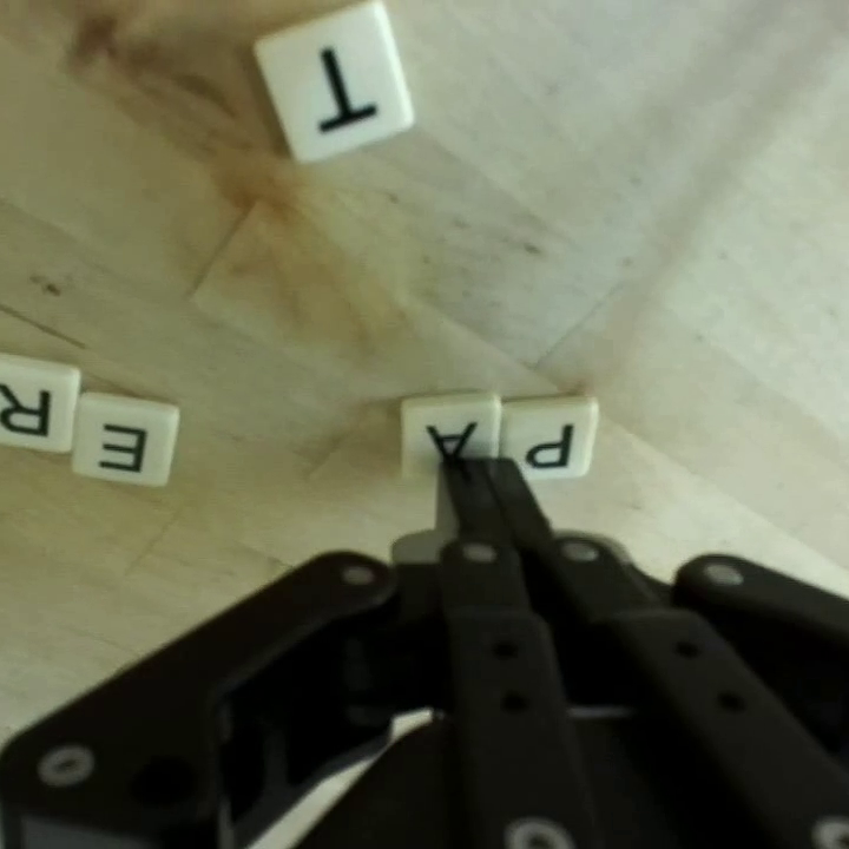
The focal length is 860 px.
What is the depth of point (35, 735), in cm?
8.9
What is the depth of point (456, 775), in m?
0.08
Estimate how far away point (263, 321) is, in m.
0.15
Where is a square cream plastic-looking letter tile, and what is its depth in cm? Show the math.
Position in the image: (449, 422)
Opposite edges: (402, 437), (498, 430)
Size in pixels = sqrt((498 - 402)**2 + (437 - 430)**2) = 96 px
True size ~ 1.9 cm
Distance from the camera = focal length * true size / size in pixels = 860 * 1.9 / 96 = 17.0 cm
